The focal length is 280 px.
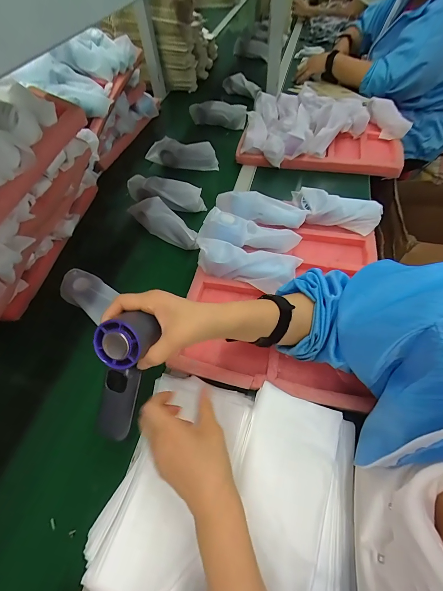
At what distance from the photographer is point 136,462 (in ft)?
1.27

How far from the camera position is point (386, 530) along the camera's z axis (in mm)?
246

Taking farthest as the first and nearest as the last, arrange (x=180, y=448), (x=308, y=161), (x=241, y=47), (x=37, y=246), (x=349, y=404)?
(x=241, y=47), (x=308, y=161), (x=37, y=246), (x=349, y=404), (x=180, y=448)

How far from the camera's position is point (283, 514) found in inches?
12.43

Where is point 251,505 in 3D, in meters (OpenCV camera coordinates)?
(0.034, 0.238, 0.319)

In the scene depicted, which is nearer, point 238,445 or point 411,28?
point 238,445

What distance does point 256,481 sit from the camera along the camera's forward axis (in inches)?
13.00

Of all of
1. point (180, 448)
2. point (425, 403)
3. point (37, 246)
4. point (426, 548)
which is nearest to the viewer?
point (426, 548)

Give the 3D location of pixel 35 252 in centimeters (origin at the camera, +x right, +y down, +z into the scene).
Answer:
(-40.1, -9.3, 60.5)

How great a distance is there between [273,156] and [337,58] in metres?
0.72

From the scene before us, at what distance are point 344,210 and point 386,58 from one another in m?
0.92

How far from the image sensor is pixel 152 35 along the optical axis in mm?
936

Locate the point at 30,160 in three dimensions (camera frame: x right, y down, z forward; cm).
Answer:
(-31.5, -22.2, 46.3)

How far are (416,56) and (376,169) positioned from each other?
649mm

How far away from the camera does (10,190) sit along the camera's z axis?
454 millimetres

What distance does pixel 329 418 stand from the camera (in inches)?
14.93

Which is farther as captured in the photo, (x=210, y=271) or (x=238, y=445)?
(x=210, y=271)

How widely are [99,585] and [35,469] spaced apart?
1.289 ft

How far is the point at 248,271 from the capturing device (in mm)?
510

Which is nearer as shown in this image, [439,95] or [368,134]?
[368,134]

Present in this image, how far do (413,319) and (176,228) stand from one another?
468 mm

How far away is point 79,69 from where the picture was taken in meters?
0.75

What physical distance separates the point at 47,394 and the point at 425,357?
2.410ft
